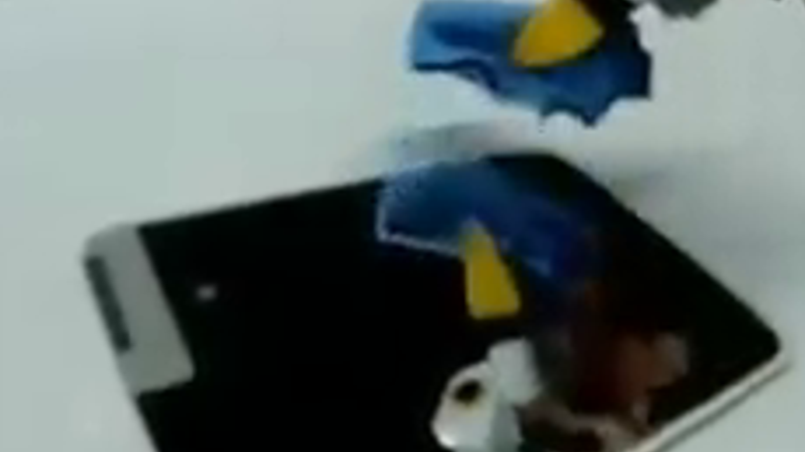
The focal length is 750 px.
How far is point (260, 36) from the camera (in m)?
0.443
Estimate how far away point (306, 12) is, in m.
0.495
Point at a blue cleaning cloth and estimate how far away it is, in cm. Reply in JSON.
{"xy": [460, 36], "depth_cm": 32.2}
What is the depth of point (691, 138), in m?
0.441
